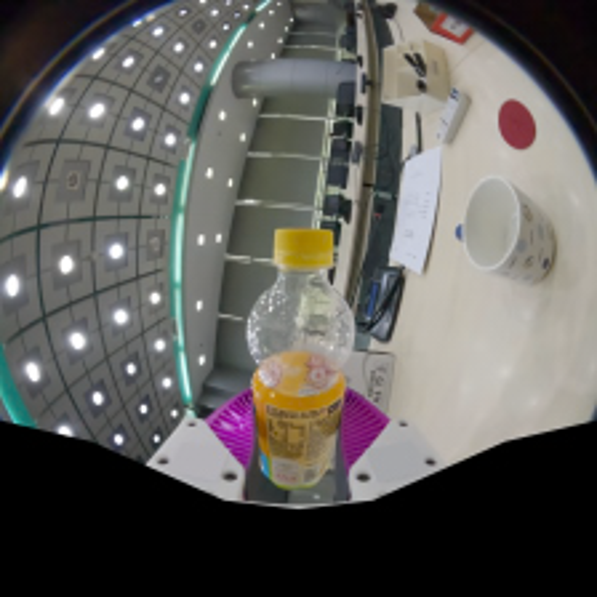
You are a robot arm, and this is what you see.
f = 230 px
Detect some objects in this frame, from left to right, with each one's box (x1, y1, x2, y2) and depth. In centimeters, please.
1. black office chair: [322, 195, 352, 224]; 467.9 cm
2. black office chair: [325, 163, 349, 189]; 432.3 cm
3. black office chair: [330, 120, 354, 139]; 452.3 cm
4. black office chair: [330, 139, 352, 163]; 440.8 cm
5. black electronic device: [349, 141, 362, 163]; 159.6 cm
6. black electronic device: [368, 267, 405, 341]; 58.6 cm
7. white paper sheet: [389, 147, 442, 275]; 45.2 cm

